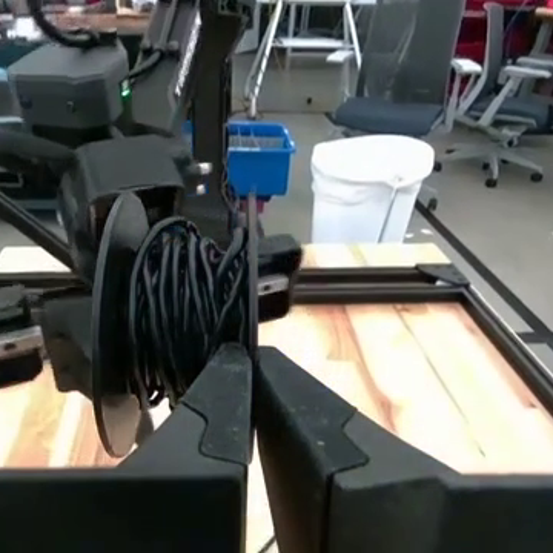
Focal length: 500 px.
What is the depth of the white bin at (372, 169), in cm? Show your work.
Real size ≈ 39.1 cm
Opposite edges: (312, 188), (420, 188)
Apparent size = 420 − 312 = 108 px
Distance = focal length × real size / apparent size = 500 × 39.1 / 108 = 181.0 cm
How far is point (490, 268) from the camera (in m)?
2.353
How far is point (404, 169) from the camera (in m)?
1.724
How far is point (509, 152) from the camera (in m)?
3.463
